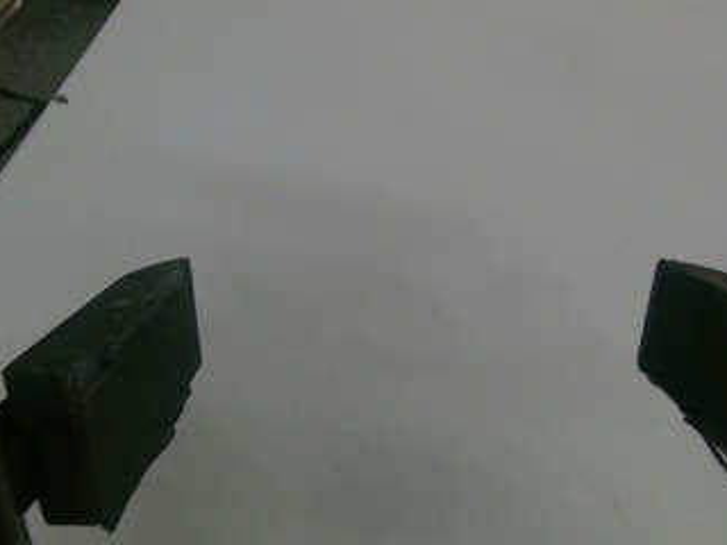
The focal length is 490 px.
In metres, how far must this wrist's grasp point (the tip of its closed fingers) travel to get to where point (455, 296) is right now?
0.061

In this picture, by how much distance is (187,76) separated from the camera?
0.655 ft

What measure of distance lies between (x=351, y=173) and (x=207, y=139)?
5.5 cm

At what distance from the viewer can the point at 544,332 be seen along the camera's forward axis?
0.552ft

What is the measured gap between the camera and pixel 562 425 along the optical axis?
0.151 meters

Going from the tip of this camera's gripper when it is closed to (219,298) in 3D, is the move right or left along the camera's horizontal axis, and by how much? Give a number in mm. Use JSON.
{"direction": "left", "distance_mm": 54}

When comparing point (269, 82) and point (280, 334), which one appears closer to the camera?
point (280, 334)

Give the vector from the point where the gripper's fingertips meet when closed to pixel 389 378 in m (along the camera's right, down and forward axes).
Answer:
(-0.003, 0.029, 0.035)

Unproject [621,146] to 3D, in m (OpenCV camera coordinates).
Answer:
(0.126, -0.062, 0.239)

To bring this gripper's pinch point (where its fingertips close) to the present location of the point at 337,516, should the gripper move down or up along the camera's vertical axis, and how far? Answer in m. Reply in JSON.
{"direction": "down", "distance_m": 0.059}

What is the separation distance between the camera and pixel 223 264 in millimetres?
155

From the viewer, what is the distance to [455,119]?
0.222 meters

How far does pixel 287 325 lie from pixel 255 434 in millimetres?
33

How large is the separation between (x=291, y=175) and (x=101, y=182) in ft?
0.209

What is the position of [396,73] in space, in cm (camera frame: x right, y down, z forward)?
(1.5, -9.3, 23.1)

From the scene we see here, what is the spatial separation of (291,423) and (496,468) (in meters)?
0.059

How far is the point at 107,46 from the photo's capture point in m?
0.199

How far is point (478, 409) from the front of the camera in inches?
5.80

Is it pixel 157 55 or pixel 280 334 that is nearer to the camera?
pixel 280 334

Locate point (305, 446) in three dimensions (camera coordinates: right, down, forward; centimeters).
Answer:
(-1.5, 4.6, 13.1)

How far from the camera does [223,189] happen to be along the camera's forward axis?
172mm

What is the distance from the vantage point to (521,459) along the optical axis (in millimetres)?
142

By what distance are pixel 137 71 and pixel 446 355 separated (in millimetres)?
162

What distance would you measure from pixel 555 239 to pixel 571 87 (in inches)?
4.35
